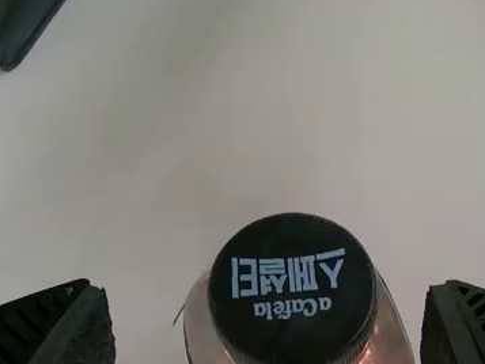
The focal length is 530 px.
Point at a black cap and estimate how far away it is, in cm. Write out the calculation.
Position in the image: (292, 279)
Endpoints: (209, 300), (375, 300)
Size in pixels = 375 − 209 = 166 px
True size ≈ 3.7 cm
Depth = focal length × true size / size in pixels = 530 × 3.7 / 166 = 11.8 cm
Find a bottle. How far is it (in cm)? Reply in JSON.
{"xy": [300, 360], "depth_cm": 11.3}
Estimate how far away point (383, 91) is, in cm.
35.2
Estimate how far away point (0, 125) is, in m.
0.344
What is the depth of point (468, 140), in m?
0.335
